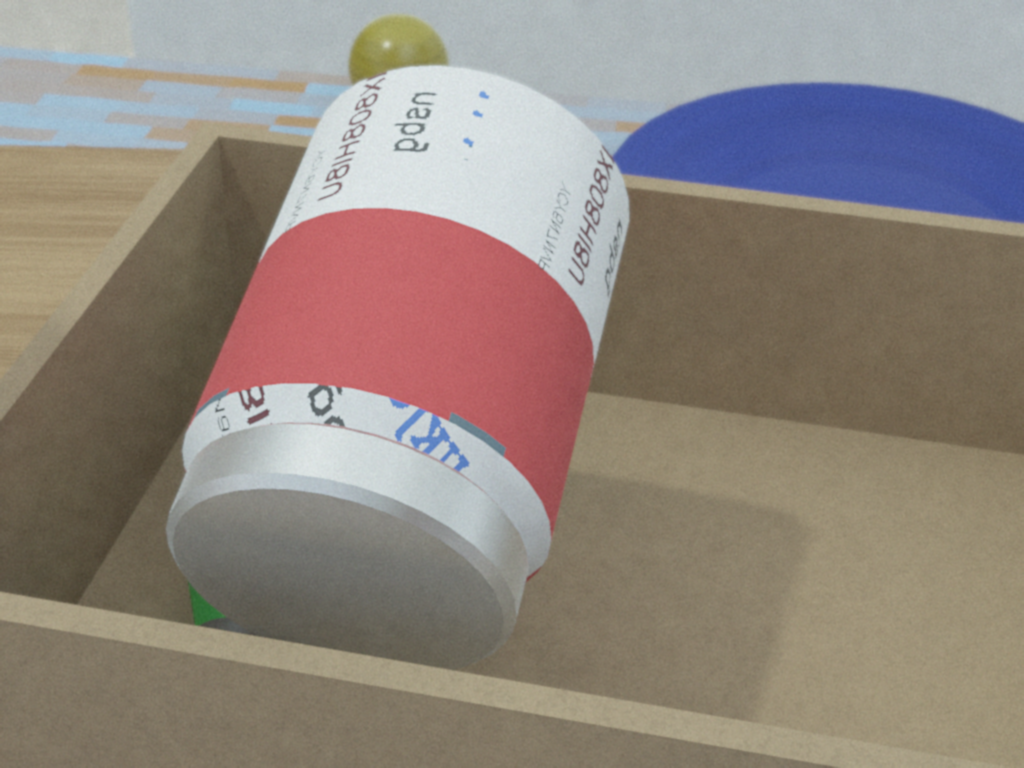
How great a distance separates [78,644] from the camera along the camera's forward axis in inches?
11.93

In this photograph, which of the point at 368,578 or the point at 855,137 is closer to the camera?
the point at 368,578

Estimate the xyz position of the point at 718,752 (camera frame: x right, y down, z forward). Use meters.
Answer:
(0.037, 0.065, 0.284)

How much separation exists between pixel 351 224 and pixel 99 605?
145 millimetres

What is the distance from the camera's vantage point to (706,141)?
1.960ft

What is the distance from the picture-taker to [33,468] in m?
0.372

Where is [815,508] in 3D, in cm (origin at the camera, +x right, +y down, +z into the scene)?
(8.4, 3.5, 44.5)

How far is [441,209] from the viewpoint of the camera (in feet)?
1.046

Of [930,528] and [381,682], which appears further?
[930,528]

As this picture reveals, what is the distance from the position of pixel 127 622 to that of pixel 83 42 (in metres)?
2.568

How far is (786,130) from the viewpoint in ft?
2.001

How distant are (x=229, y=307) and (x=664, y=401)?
13.6 cm

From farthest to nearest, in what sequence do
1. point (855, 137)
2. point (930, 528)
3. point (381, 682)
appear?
point (855, 137)
point (930, 528)
point (381, 682)

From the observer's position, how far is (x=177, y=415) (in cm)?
46.0

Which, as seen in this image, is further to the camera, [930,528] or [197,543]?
[930,528]

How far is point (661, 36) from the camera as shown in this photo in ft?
2.943

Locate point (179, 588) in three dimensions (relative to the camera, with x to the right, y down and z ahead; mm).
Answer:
(-86, 53, 414)

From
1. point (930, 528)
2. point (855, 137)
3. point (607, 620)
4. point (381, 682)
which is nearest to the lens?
point (381, 682)

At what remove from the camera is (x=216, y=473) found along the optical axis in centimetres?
29.2

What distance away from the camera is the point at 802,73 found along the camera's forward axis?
898mm

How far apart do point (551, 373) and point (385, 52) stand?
320mm

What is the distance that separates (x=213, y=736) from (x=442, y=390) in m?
0.082

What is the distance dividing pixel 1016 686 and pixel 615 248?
15.0 centimetres
